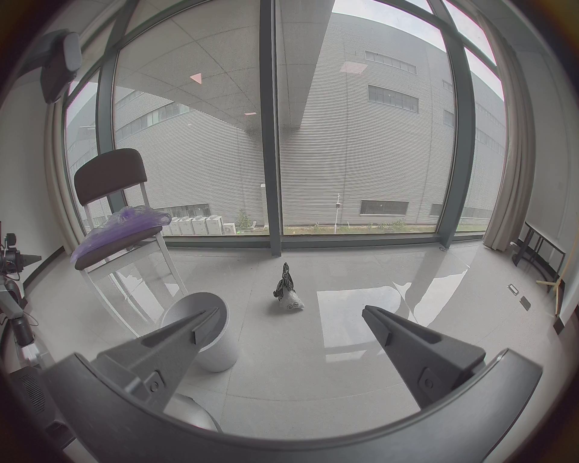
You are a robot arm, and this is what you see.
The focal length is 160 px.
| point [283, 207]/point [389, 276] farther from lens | point [283, 207] |
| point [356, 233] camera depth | 1.092 m |
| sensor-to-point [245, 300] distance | 0.720 m |
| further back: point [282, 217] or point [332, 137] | point [282, 217] |
